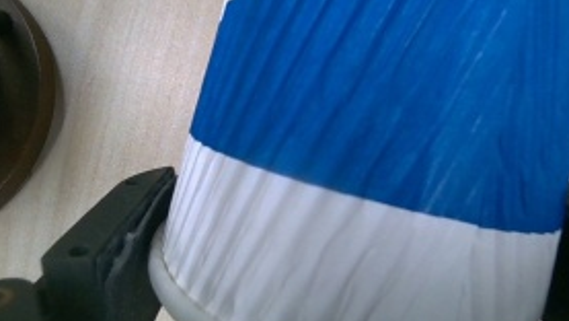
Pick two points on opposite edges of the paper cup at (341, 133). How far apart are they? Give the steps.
True size ≈ 5.5 cm
Edge pixels: (197, 104), (567, 179)
Size in the image = √((567 - 197)² + (179 - 104)²) = 378 px
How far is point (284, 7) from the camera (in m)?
0.070
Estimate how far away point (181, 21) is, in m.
0.173
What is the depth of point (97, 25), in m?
0.169
